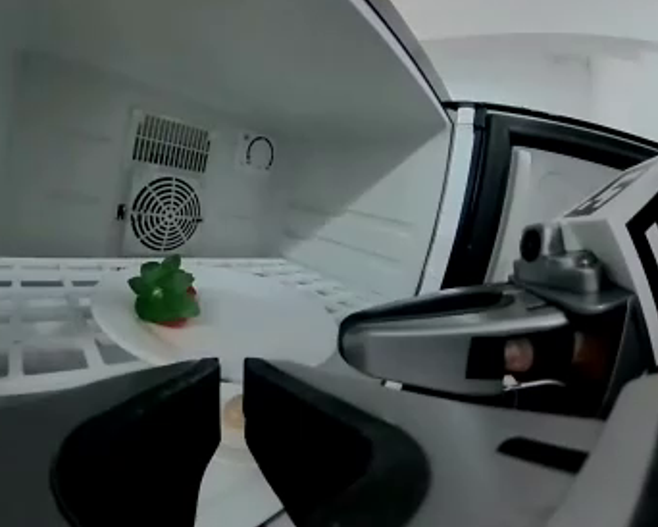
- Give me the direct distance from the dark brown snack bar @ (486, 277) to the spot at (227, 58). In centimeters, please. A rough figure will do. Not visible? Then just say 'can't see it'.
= can't see it
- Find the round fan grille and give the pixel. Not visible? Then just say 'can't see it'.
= (168, 210)
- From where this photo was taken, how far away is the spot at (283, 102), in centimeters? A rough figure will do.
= 25
